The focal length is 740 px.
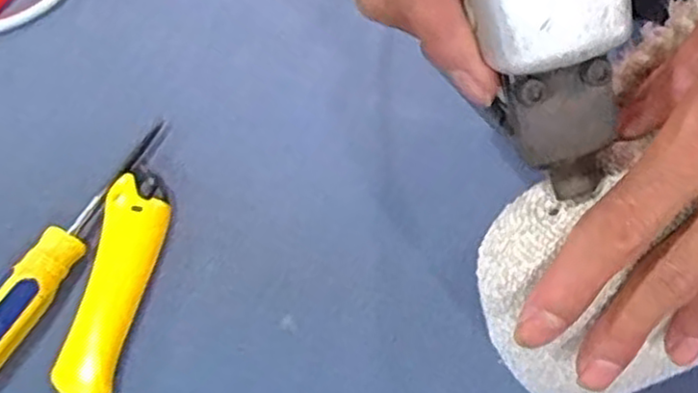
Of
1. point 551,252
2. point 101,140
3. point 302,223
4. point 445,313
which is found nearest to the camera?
point 551,252

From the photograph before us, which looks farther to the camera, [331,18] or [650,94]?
[331,18]

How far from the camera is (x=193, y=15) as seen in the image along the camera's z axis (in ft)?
1.807

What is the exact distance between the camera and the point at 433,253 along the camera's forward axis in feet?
1.391

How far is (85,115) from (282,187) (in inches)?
5.99

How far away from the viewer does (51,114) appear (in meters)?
0.526

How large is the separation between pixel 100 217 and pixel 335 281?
15.0cm

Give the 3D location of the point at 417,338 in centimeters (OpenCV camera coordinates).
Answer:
(3.8, 7.7, 40.6)

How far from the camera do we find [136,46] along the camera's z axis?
21.36 inches

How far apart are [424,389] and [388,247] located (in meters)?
0.084

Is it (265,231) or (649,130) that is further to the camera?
(265,231)

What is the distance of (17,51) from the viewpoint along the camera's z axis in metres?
0.552

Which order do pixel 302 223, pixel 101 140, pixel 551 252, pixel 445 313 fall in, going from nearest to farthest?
pixel 551 252
pixel 445 313
pixel 302 223
pixel 101 140

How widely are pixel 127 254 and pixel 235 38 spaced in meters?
0.175

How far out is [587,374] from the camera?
0.252 m

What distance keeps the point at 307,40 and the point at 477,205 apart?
0.181 meters

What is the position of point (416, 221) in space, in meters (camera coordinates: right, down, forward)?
(0.040, 0.014, 0.437)

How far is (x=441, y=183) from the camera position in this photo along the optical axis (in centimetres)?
44.4

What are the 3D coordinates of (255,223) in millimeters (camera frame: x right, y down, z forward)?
(-54, 16, 455)

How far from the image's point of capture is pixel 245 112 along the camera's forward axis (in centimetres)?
50.1

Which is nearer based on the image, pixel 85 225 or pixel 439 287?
pixel 439 287

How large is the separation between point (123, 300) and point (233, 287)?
0.197 feet

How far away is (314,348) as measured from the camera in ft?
1.369
